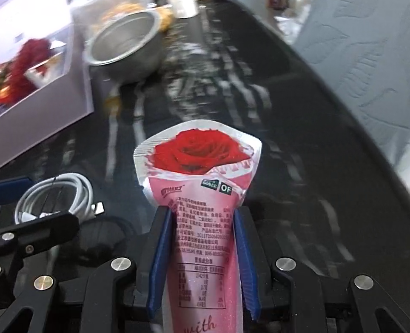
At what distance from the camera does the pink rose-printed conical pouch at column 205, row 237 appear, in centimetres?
Around 11.6 centimetres
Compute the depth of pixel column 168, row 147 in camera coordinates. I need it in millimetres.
Around 147 millimetres
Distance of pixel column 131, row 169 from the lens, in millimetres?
Around 213 millimetres
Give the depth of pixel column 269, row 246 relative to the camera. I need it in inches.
Around 3.6 inches
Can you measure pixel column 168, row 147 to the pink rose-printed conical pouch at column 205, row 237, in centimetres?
Around 5.7 centimetres
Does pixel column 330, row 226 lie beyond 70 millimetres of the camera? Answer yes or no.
Yes
